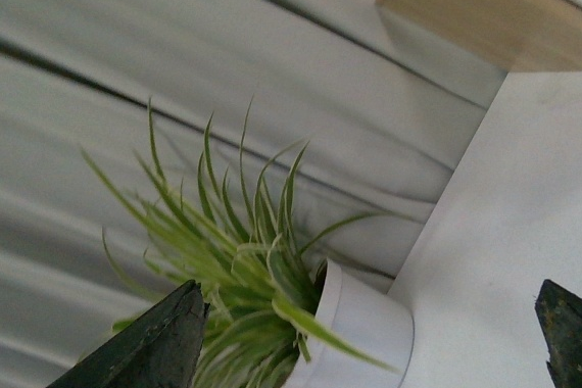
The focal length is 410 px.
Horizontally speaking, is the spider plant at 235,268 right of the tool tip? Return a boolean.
False
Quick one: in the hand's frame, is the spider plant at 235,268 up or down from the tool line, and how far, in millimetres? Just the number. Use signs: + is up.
-206
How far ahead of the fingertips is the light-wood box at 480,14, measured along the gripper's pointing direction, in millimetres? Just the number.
331
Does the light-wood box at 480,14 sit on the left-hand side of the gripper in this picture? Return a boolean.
False
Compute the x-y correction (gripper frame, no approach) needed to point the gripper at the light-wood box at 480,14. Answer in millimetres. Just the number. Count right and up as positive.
131, 39
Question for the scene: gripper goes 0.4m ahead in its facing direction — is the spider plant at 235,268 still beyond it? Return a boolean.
False
